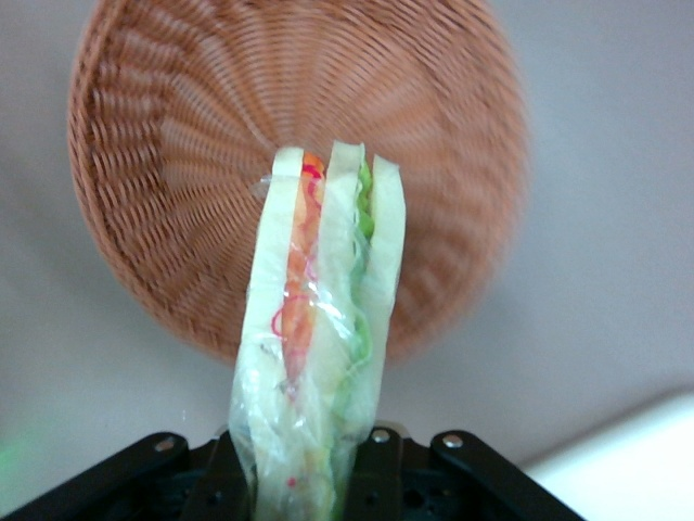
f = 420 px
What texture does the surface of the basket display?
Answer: The basket displays a woven wicker texture.
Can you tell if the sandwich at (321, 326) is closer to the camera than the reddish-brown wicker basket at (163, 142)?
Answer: Yes.
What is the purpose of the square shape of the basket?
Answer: The basket is round, not square.
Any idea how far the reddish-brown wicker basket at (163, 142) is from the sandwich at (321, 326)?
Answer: ~26.2 cm.
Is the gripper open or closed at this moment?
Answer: Closed on an object.
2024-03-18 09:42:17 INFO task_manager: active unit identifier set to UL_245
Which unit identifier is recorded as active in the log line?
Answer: The active unit identifier recorded in the log line is UL_245.
